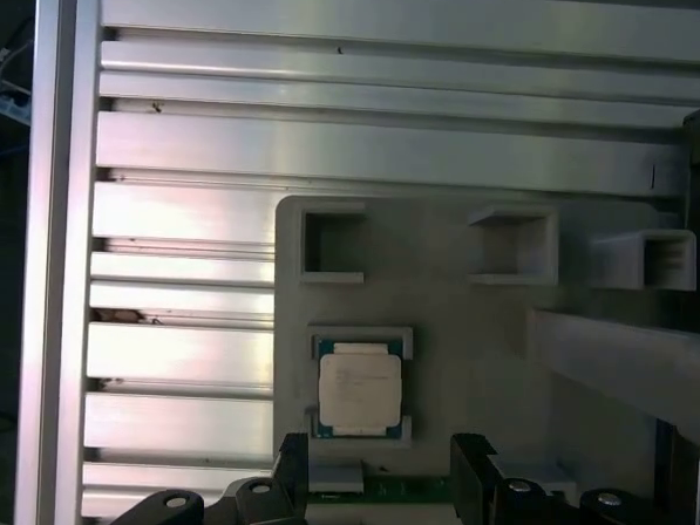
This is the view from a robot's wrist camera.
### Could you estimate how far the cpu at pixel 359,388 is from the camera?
about 24.1 cm

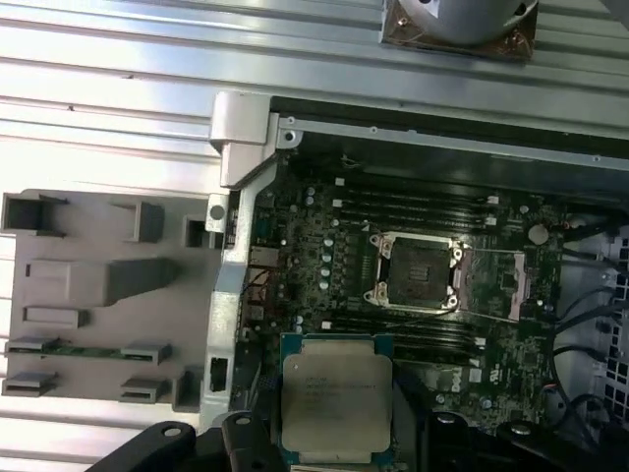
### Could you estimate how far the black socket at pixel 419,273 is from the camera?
about 38.2 cm

